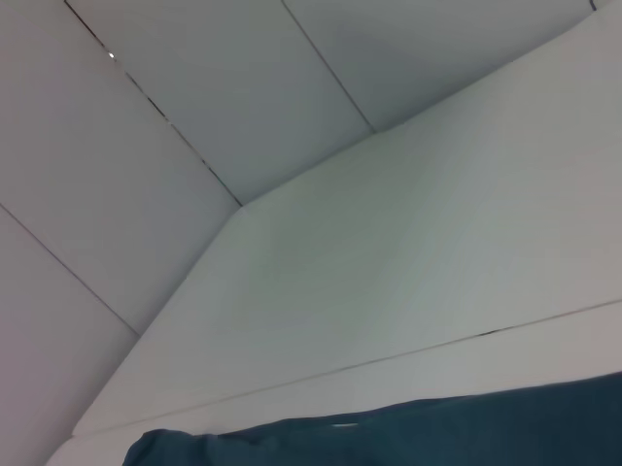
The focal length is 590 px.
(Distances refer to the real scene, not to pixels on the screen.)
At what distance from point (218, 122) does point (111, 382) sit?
552mm

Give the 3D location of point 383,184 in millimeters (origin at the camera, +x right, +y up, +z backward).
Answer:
(96, 73, -846)

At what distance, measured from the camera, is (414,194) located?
74.6 cm

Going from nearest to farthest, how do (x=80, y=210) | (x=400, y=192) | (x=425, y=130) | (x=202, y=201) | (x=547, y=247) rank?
(x=547, y=247) → (x=400, y=192) → (x=425, y=130) → (x=80, y=210) → (x=202, y=201)

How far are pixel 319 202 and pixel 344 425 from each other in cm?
54.5

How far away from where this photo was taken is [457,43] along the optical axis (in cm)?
92.0

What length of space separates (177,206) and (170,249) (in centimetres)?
10.0

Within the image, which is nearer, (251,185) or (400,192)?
(400,192)

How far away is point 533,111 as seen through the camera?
71.3 centimetres

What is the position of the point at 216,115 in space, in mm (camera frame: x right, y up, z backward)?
(-204, 247, -1204)

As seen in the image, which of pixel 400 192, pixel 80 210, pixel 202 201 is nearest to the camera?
pixel 400 192

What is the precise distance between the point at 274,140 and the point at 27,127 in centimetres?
44.5

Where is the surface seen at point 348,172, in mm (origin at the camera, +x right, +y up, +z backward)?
(54, 108, -1000)

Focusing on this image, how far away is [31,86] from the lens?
107.1 centimetres

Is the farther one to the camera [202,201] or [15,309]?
[202,201]

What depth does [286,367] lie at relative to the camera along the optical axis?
61.1cm

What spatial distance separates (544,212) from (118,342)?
0.782 metres

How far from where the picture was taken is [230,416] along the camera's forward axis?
60.7 centimetres

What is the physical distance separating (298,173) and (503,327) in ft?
2.644

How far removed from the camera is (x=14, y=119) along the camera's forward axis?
1.030 m

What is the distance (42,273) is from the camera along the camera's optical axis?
0.981 m

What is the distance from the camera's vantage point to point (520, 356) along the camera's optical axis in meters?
0.410

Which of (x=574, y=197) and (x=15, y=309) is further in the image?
(x=15, y=309)
